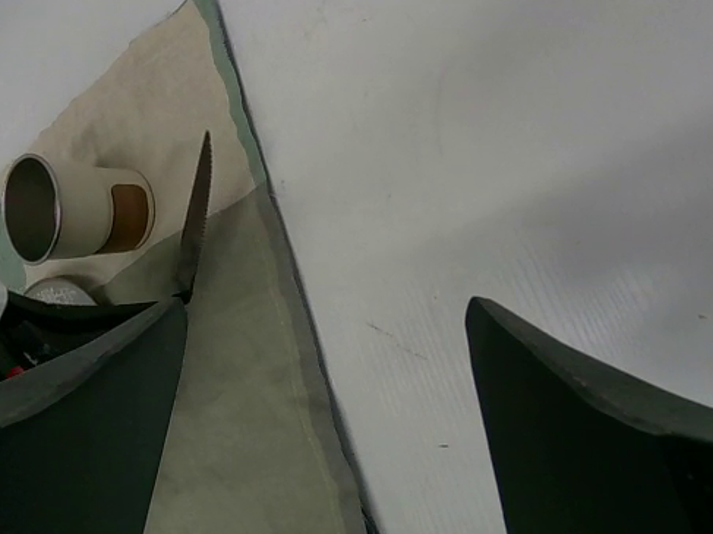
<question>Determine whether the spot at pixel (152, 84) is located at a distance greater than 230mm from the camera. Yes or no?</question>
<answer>yes</answer>
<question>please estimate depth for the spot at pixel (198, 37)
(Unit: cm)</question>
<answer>That's 38.8cm.</answer>
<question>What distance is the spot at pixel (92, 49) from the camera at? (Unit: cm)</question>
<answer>Roughly 46.7cm from the viewpoint.</answer>
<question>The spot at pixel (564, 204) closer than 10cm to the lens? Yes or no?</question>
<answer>no</answer>
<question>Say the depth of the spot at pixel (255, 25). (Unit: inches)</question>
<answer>About 14.6in.</answer>
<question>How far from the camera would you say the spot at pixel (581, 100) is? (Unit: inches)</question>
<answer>I'd estimate 10.6in.</answer>
